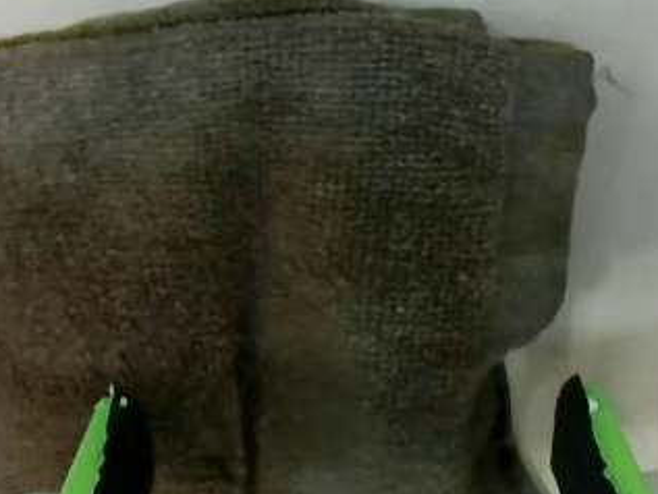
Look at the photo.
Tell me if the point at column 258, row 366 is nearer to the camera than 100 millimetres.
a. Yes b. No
b
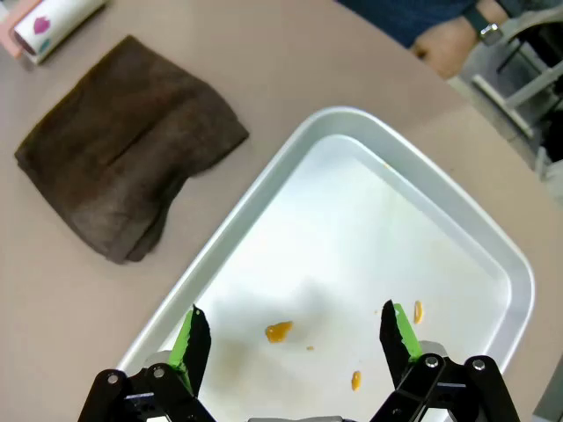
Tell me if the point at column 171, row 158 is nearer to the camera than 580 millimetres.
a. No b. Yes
b
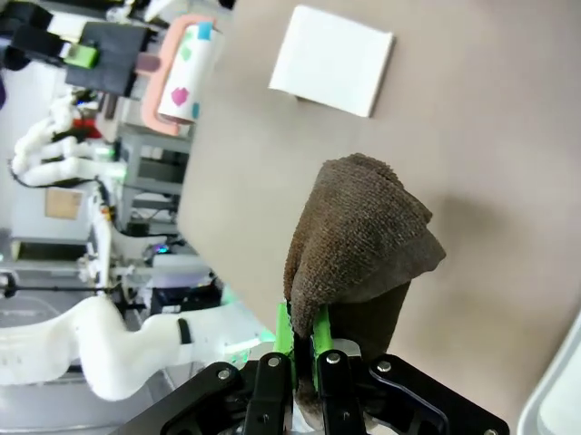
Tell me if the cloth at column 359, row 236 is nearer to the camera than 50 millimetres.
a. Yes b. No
b
